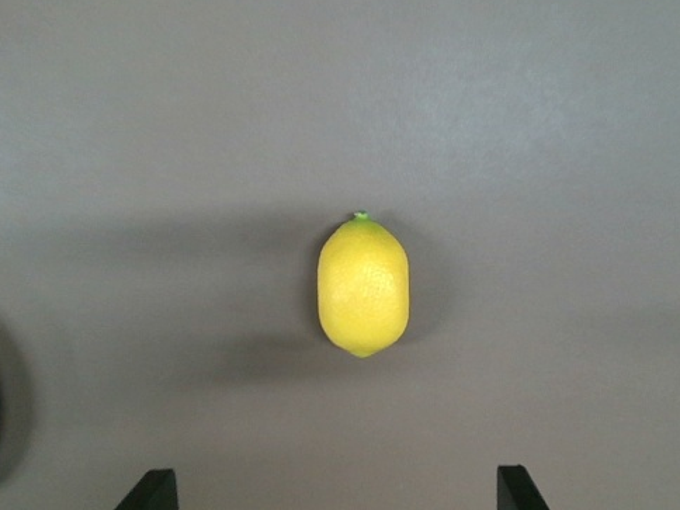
**Question:** Judging from the image, how far is pixel (159, 453) from pixel (627, 228), in mm?
**Answer:** 382mm.

**Question:** Along the viewing direction, how far away is the lemon, in mm?
**Answer:** 327mm.

**Question:** Next, the distance between pixel (205, 316) and pixel (426, 446). In mm, please.
**Answer:** 190mm.

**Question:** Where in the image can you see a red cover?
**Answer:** I can't answer that: there isn't a red cover in the photo.

